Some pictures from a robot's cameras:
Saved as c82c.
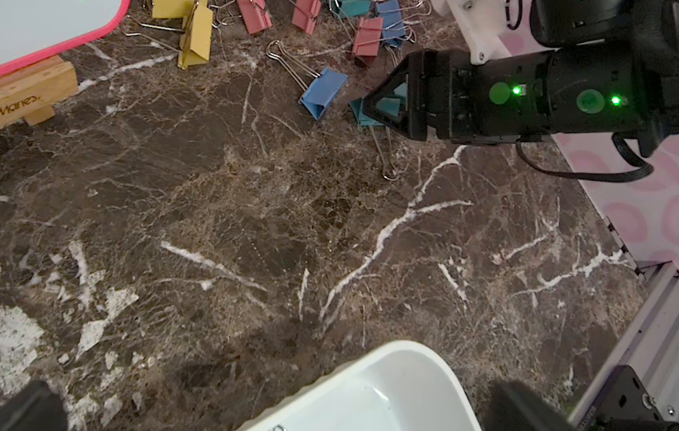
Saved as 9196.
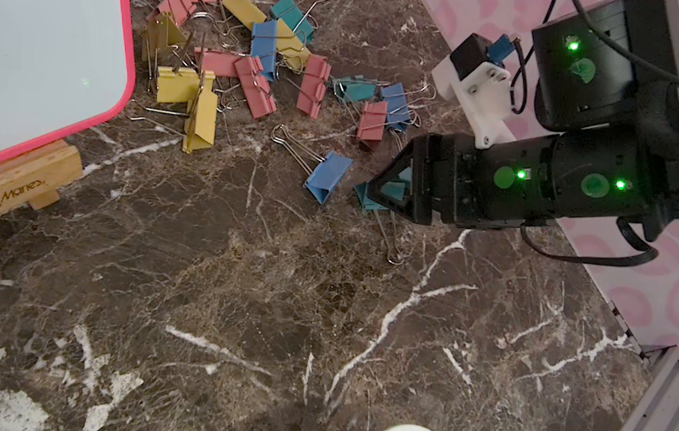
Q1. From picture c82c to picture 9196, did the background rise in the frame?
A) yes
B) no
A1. B)

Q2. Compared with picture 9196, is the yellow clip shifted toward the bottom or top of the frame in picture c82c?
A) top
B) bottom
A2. A)

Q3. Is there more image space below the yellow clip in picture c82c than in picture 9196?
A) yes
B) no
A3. A)

